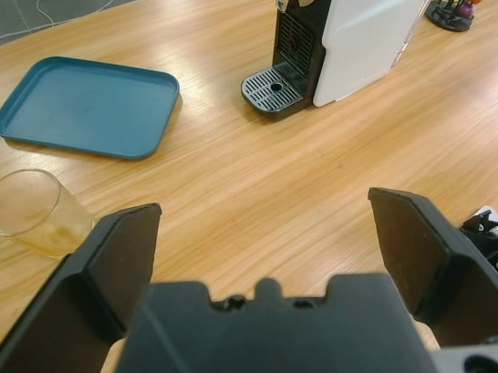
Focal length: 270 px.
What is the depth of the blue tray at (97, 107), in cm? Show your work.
True size ≈ 24.0 cm
Edge pixels: (12, 93), (168, 118)
Size in the image = √((168 - 12)² + (118 - 93)²) = 158 px
Depth = focal length × true size / size in the image = 270 × 24.0 / 158 = 41.0 cm
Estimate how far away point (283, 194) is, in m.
0.375
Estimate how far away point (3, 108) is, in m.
0.384
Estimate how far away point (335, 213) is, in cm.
36.8
